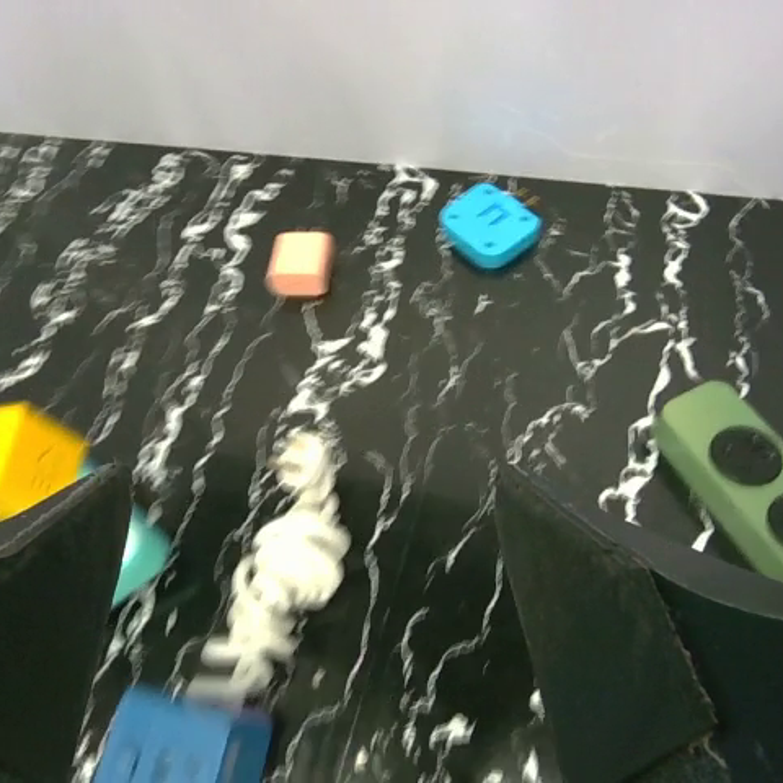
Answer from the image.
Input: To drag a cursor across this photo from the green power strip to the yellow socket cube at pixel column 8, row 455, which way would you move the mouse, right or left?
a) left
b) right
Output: a) left
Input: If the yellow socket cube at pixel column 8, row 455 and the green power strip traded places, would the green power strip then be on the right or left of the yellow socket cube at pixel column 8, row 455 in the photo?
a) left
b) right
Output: a) left
